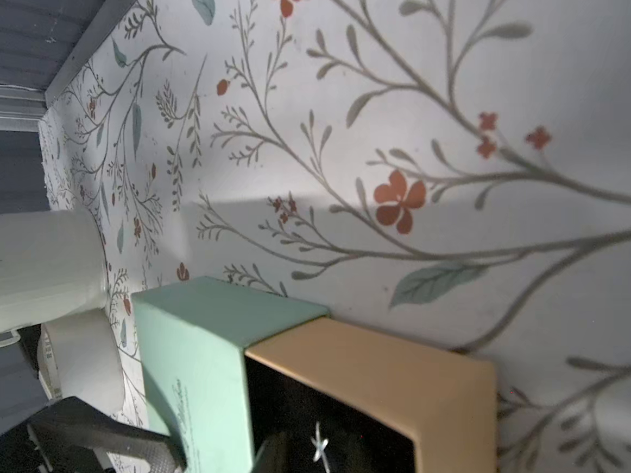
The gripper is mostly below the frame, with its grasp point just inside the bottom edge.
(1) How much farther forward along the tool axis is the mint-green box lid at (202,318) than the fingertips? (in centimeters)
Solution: About 4 centimeters, forward only.
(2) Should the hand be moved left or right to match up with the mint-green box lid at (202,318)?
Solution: Left.
